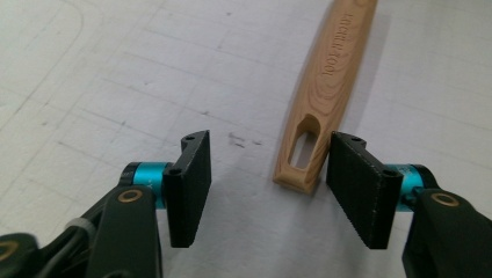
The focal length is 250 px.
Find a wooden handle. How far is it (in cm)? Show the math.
Position in the image: (330, 71)
Edges: (301, 83), (347, 99)
Span in the image = sqrt((347 - 301)^2 + (99 - 83)^2) = 49 px
Actual span: about 2.2 cm
Distance = focal length * actual span / span in the image = 250 * 2.2 / 49 = 11.2 cm
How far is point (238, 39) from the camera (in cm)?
14.5
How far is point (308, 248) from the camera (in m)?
0.10
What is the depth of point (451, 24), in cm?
14.6
